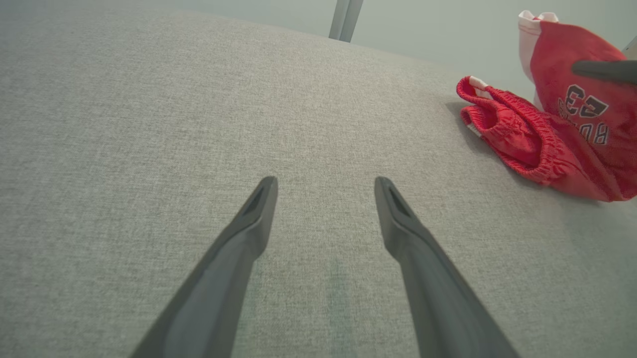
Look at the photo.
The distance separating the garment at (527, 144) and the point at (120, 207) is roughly 0.316 metres.
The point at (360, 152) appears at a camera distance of 0.200 metres.
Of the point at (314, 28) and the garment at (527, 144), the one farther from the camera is the point at (314, 28).
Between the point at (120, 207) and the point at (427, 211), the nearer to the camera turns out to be the point at (120, 207).
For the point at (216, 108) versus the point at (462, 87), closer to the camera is the point at (216, 108).
